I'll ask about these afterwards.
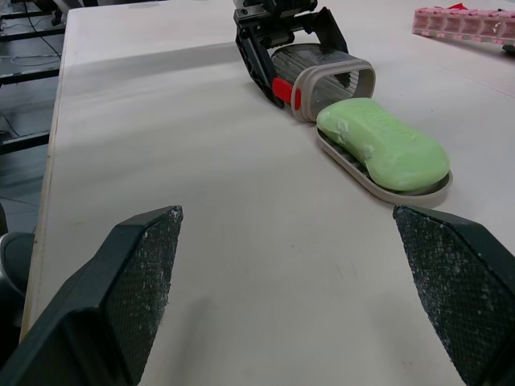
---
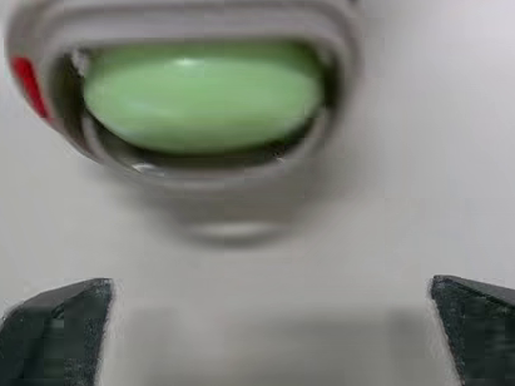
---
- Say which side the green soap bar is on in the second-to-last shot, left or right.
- right
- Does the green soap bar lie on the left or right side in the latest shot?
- left
